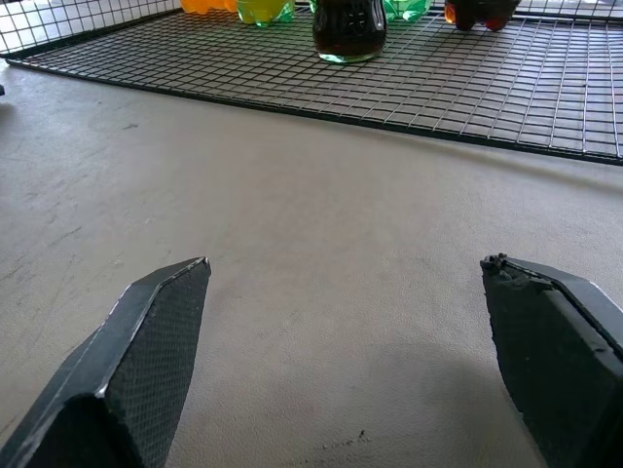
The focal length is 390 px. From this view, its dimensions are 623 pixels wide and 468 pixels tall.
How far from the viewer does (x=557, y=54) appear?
277mm

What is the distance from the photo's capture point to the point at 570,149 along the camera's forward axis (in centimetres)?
16.7

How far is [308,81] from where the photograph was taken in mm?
259

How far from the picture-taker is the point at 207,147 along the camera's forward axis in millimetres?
193

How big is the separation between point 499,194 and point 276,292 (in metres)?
0.095

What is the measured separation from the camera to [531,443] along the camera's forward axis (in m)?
0.080

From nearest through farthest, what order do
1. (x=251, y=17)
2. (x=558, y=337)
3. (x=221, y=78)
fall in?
(x=558, y=337)
(x=221, y=78)
(x=251, y=17)

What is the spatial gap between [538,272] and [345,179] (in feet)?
0.312

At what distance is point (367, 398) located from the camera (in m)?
0.091

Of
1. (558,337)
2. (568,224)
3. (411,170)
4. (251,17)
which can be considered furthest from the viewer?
(251,17)

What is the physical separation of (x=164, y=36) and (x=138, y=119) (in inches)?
8.15

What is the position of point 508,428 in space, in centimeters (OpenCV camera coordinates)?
(4.4, 4.3, 8.4)

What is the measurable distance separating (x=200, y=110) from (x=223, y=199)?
10.0 centimetres

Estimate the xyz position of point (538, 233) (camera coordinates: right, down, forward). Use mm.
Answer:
(79, 0, 130)

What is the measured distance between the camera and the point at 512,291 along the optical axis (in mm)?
86

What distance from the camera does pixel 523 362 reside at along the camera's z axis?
0.264 feet

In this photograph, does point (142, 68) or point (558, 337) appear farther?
point (142, 68)

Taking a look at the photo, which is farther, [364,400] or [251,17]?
[251,17]

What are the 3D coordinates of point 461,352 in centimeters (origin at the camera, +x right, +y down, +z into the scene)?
(4.0, 3.0, 9.8)

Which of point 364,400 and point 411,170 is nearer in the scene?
point 364,400

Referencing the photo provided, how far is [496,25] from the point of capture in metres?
0.319

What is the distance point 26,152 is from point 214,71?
0.137 m

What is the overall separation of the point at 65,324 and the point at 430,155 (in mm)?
154
